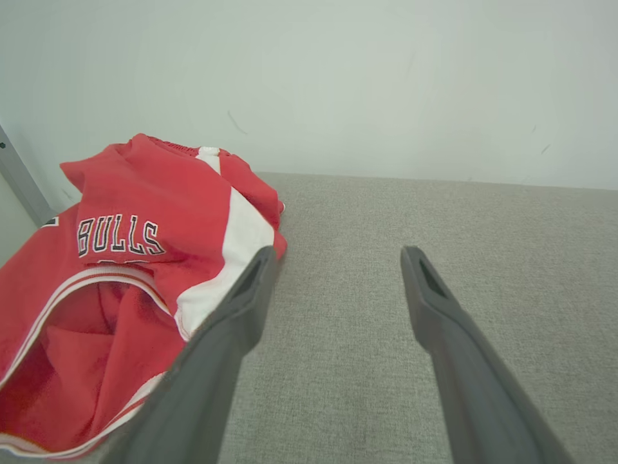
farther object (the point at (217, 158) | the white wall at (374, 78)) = the white wall at (374, 78)
